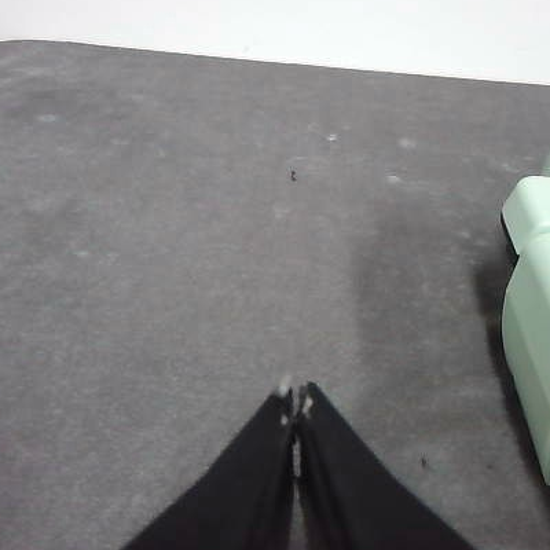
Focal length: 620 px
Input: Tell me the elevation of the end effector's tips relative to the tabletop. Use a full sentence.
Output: To bring its tips level with the tabletop, the hand must descend 116 mm.
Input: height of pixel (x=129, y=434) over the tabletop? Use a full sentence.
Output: Measured up from the tabletop, pixel (x=129, y=434) is at 0 mm.
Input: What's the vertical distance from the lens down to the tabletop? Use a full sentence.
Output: The camera is 208 mm above the tabletop.
